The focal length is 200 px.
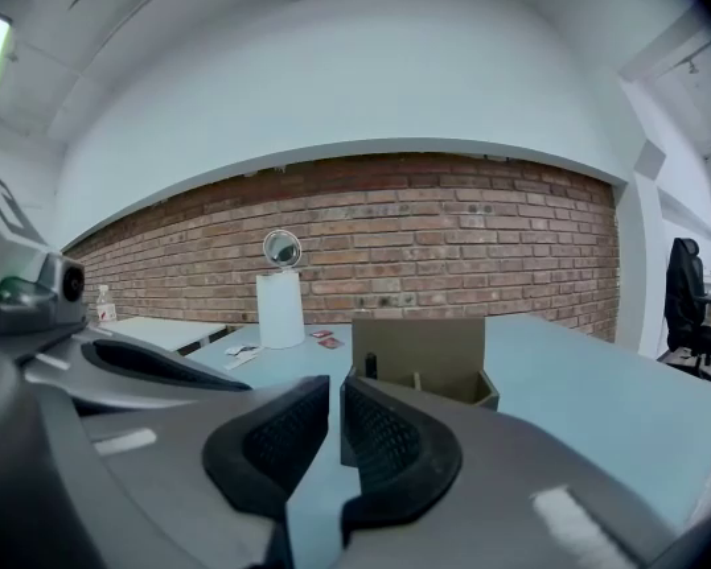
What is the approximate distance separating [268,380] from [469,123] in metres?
1.010

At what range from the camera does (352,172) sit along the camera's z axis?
2.369ft

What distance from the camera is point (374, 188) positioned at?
72.5 cm

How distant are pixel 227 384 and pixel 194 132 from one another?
1.111 meters

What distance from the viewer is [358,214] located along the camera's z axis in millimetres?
736

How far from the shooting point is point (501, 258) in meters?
0.719

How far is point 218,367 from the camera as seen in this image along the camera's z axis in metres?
0.393

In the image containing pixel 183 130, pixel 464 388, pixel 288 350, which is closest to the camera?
pixel 464 388

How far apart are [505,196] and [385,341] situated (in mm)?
872

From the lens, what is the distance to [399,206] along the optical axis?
72.7cm

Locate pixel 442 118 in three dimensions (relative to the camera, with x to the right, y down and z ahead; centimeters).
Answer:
(32.4, -59.3, 57.0)

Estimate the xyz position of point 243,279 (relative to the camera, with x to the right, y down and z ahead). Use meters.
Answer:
(-0.478, -0.022, 0.778)

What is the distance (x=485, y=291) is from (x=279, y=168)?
3.216 feet

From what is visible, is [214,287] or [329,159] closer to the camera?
[329,159]

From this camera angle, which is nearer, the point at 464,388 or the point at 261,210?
the point at 464,388

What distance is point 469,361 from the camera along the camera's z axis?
0.677ft

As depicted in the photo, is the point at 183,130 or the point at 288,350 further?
the point at 183,130

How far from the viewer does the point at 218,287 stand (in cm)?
78.7

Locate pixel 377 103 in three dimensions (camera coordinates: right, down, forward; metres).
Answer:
(0.093, -0.650, 0.573)

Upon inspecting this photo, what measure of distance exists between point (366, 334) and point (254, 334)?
0.563 m

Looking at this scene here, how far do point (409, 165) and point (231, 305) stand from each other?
952 mm

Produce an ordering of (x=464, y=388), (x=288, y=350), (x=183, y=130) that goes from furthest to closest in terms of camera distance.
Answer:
(x=183, y=130) → (x=288, y=350) → (x=464, y=388)

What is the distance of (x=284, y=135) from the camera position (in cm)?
59.3
